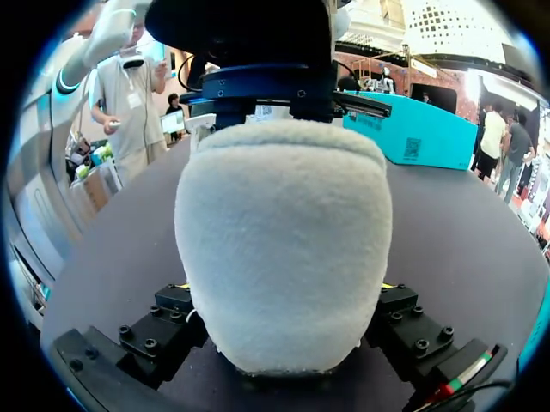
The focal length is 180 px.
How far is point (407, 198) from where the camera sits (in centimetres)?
21.7

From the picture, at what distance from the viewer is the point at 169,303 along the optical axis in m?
0.064

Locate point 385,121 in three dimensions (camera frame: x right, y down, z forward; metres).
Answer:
(0.214, -0.196, 0.317)

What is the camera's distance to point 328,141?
0.149 ft

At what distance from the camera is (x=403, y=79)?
13.185 feet

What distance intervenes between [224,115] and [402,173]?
0.308 meters

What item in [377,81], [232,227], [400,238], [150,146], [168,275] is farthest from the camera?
[377,81]

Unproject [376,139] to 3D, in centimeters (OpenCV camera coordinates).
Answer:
(21.5, -17.1, 37.1)

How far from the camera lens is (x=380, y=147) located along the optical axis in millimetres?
360

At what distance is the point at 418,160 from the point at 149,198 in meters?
0.537

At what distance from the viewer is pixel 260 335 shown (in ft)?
0.160

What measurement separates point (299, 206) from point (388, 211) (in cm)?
2.9

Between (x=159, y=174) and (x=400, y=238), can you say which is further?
(x=159, y=174)

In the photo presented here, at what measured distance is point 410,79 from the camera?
12.821 feet

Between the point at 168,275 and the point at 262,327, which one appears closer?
the point at 262,327

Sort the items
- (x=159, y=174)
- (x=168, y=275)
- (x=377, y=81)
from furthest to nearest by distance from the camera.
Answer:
1. (x=377, y=81)
2. (x=159, y=174)
3. (x=168, y=275)

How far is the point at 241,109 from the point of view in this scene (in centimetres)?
10.1

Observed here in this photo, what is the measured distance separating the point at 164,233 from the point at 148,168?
14.38 inches

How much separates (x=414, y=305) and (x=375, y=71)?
23.188ft

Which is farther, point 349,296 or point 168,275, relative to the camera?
point 168,275

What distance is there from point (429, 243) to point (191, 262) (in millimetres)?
211

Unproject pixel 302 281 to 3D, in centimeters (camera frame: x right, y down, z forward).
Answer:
(0.4, 2.0, 4.7)

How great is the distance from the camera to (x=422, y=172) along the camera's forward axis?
284 mm
